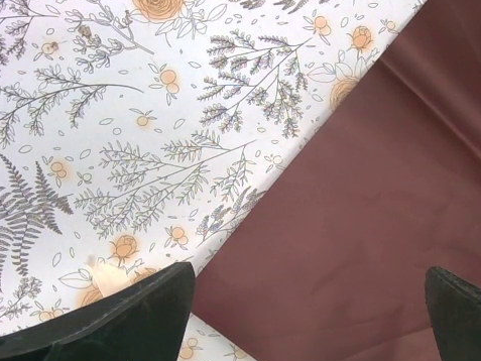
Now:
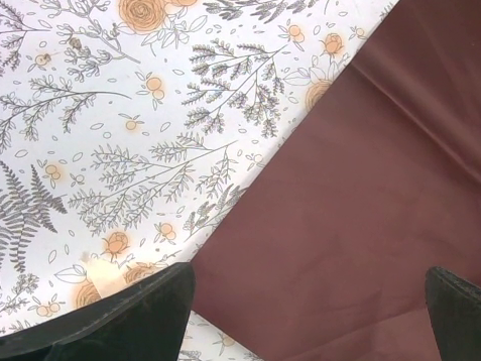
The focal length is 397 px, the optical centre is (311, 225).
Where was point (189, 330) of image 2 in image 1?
[199, 340]
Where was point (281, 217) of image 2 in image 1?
[301, 223]
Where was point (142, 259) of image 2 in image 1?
[151, 265]
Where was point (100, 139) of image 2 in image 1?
[109, 135]
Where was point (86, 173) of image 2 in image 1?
[94, 172]
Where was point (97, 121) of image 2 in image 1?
[106, 116]
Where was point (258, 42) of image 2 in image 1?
[281, 34]
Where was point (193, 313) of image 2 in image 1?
[202, 322]
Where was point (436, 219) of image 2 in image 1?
[465, 229]
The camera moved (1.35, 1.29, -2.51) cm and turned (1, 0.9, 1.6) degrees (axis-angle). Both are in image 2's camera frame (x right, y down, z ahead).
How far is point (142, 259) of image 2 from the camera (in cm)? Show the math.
Match in image 1: (151, 265)
Lens distortion: small
Corrected for the turn = (151, 265) rotated by (-1, -0.9, -1.6) degrees = (145, 277)
Disparity in y = 277 − 259 = 18 px
Pixels from centre = 277 − 225 = 52 px
Depth = (focal length × move down − pixels from centre × move ahead) / disparity = (397 × 1.29 − 52 × (-2.51)) / 18 = (512.13 − (-130.52)) / 18 = 642.65 / 18 = 35.7 cm
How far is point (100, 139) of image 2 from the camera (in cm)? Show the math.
Match in image 1: (109, 135)
Lens distortion: small
Corrected for the turn = (109, 135) rotated by (-1, -0.9, -1.6) degrees = (99, 147)
Disparity in y = 147 − 139 = 8 px, too small to triangulate
Depth by eye ≈ 34.8 cm
